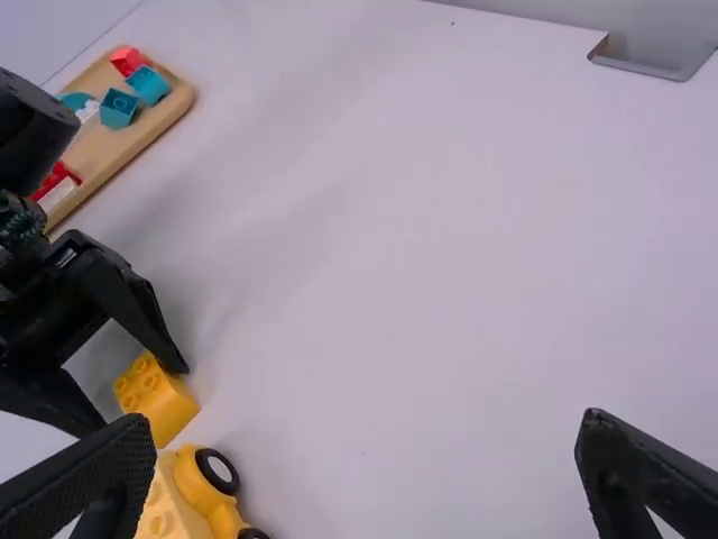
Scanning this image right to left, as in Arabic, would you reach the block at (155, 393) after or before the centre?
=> after
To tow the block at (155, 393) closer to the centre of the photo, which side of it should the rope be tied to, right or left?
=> right
